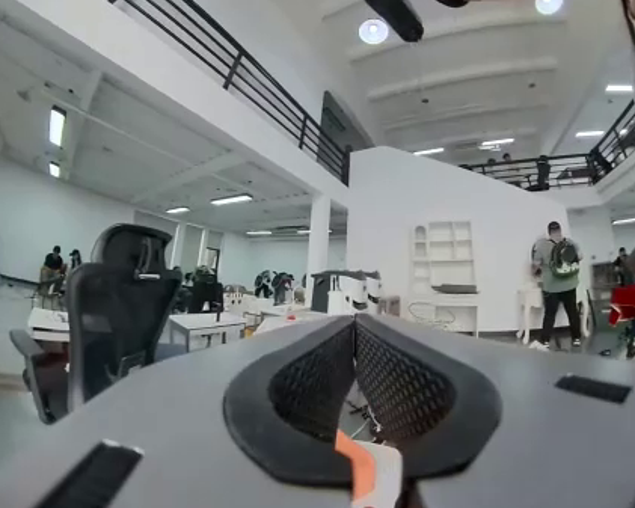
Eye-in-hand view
d(the point at x=561, y=219, the point at x=418, y=195) (meters): 2.42
lens-to-point at x=418, y=195 distance (meters): 3.52
the point at x=445, y=12 range from camera (meters): 2.29
measured depth of the point at x=456, y=216 (meters): 3.16
the point at x=500, y=79 distance from lens (meters): 3.11
the point at x=525, y=94 / the point at x=540, y=186 distance (meters): 2.40
the point at x=561, y=219/the point at x=540, y=186 closer to camera: point at x=561, y=219
